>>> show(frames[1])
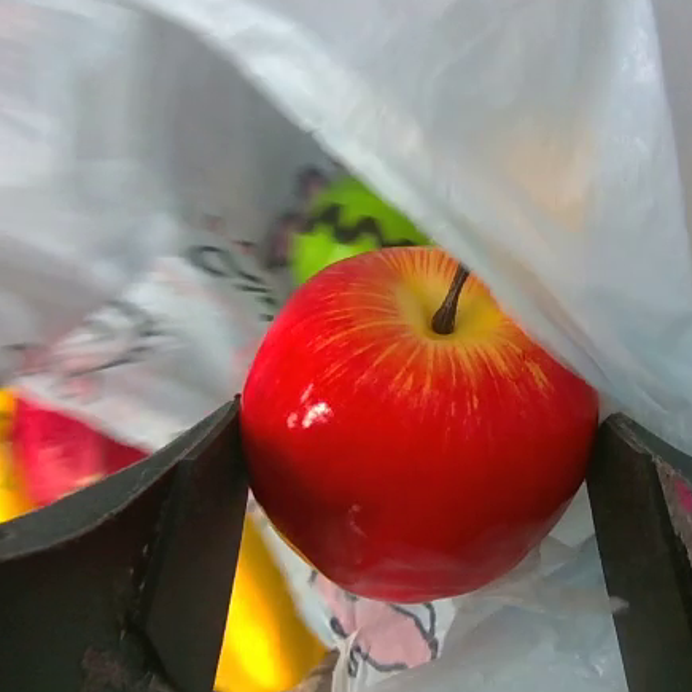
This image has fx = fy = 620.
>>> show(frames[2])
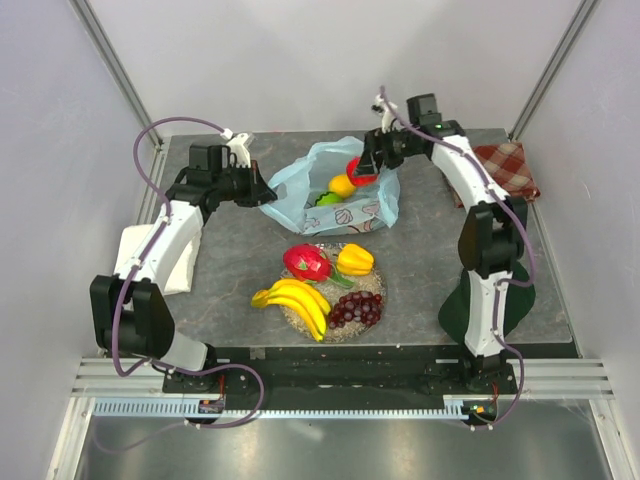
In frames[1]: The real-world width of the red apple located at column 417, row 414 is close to 2.8 inches.
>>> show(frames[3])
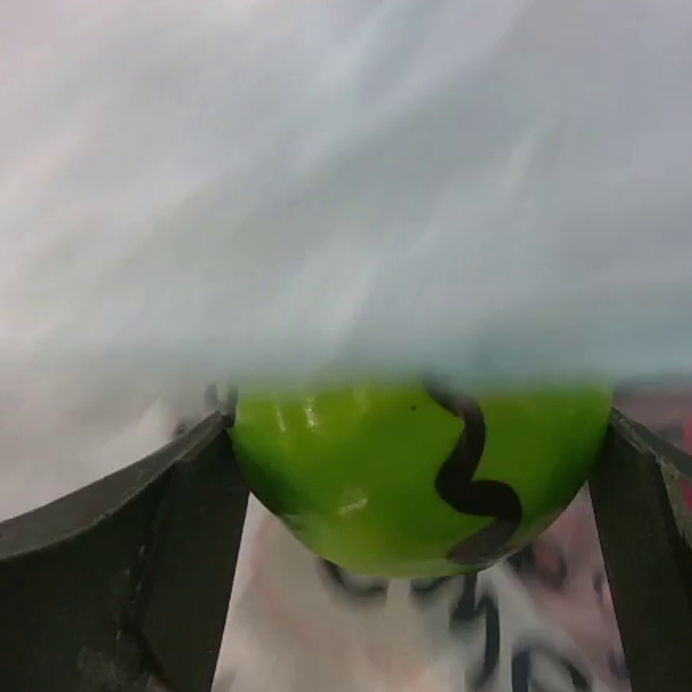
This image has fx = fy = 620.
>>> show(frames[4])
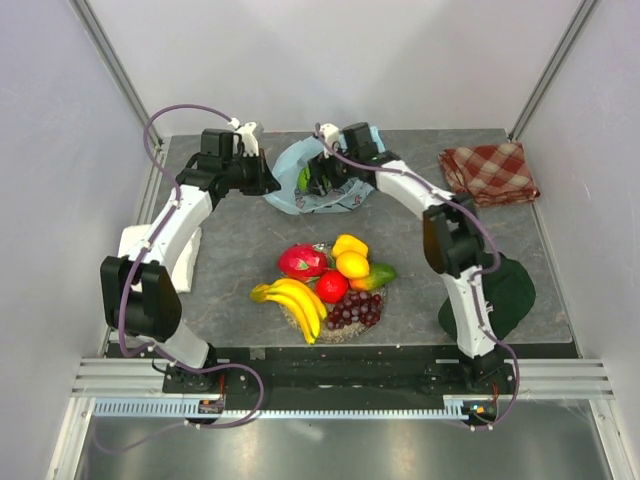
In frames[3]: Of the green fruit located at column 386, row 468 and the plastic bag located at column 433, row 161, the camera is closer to the green fruit.
